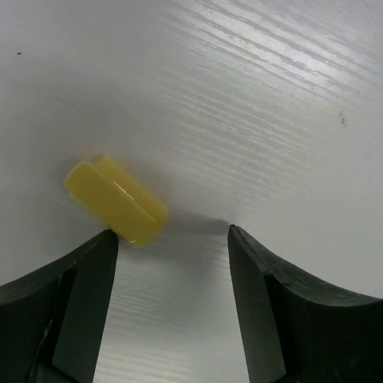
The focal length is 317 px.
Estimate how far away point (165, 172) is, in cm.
14.3
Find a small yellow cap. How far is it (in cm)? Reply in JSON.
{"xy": [116, 200], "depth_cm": 13.5}
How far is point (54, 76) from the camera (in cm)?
12.6
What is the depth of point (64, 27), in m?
0.121
